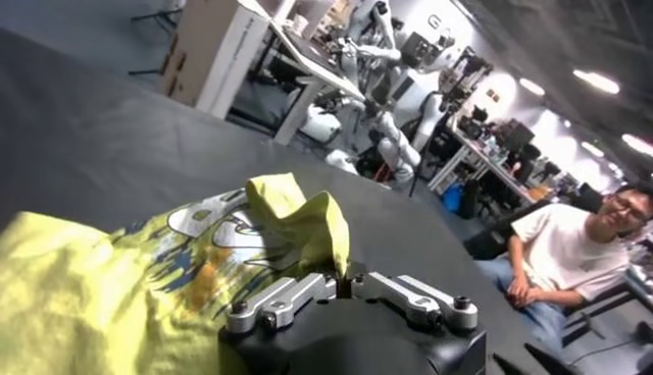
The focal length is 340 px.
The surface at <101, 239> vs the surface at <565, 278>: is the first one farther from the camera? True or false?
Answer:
False.
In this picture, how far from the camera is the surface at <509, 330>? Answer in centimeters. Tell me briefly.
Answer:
Roughly 62.2cm.
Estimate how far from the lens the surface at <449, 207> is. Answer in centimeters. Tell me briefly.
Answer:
384.2cm or so.
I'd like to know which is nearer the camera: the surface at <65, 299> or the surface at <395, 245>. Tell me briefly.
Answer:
It looks like the surface at <65, 299> is nearer.
